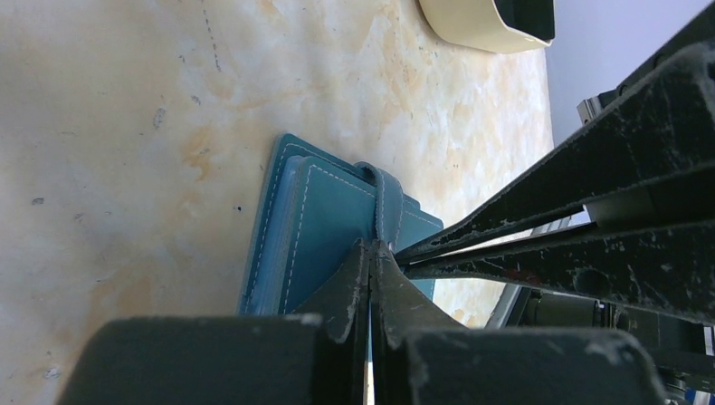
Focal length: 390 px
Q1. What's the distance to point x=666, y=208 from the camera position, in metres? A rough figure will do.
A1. Close to 0.08 m.

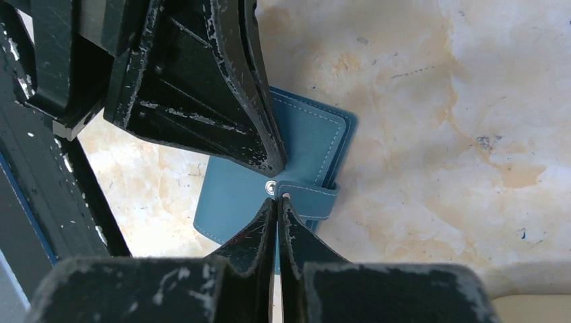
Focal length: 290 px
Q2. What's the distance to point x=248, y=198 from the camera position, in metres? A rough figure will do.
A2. Close to 0.18 m.

